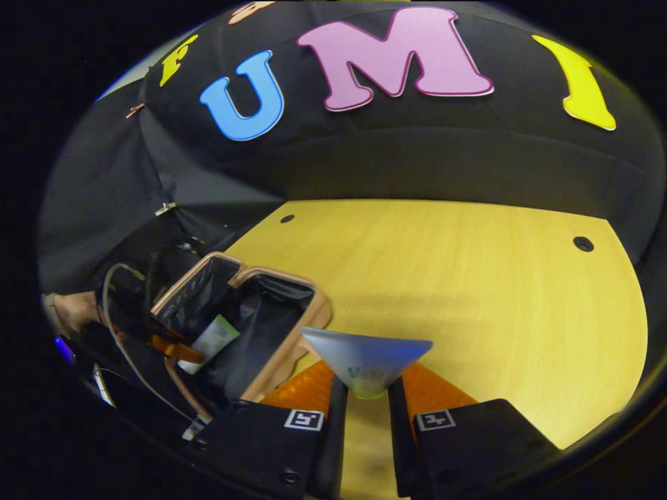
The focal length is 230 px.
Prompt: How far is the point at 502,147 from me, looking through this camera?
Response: 32.4 cm

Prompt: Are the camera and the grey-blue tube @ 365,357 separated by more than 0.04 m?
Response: Yes

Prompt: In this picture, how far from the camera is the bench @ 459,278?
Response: 33.8 cm

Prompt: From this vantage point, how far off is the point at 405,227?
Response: 50.8 cm

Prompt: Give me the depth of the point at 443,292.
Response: 33.0 cm

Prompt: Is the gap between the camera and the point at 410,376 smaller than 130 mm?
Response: Yes

